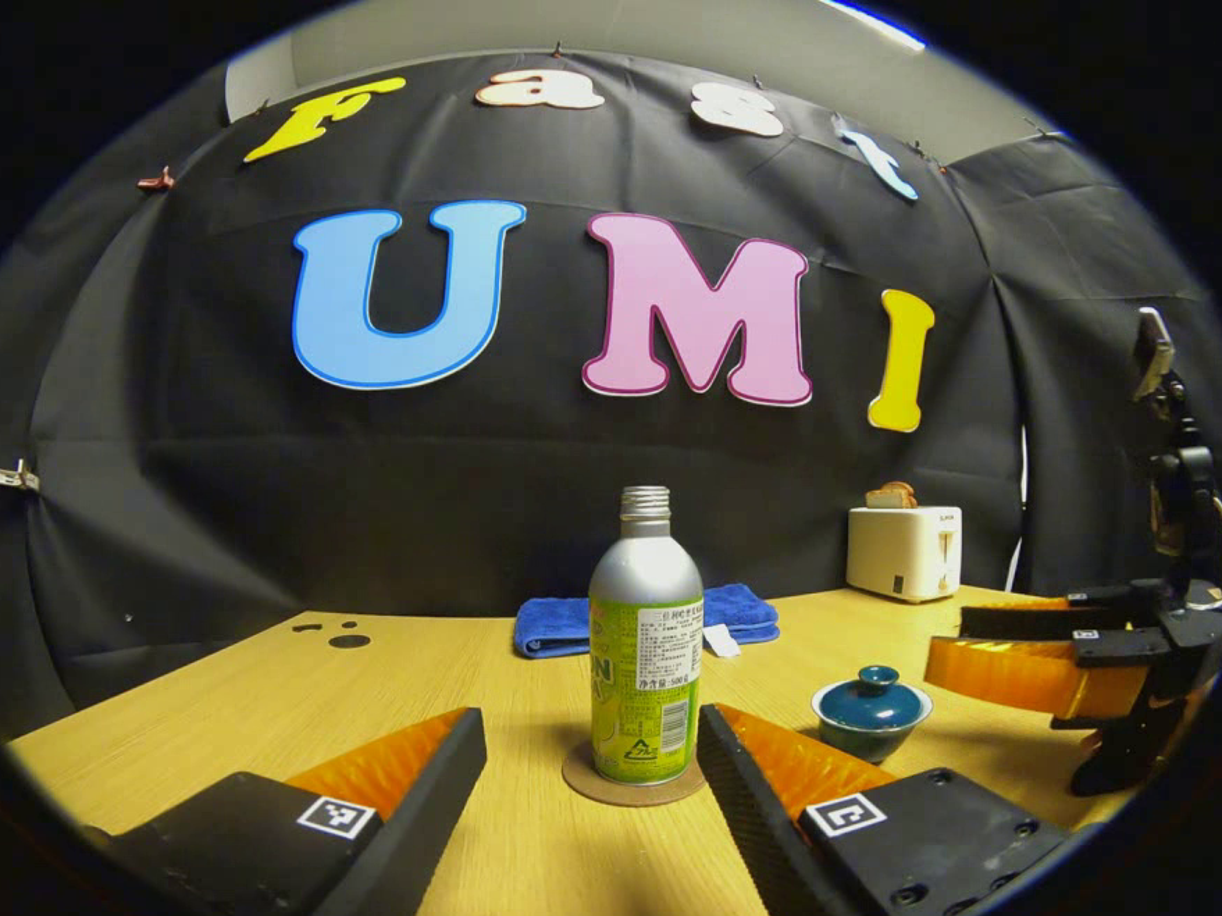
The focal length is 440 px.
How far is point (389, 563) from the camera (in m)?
0.556
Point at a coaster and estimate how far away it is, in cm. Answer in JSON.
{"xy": [638, 794], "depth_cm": 21.7}
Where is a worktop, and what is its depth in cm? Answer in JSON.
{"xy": [257, 694], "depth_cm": 29.6}
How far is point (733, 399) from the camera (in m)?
0.589
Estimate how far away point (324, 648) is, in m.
0.439
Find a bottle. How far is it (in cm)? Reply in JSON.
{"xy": [648, 640], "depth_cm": 22.1}
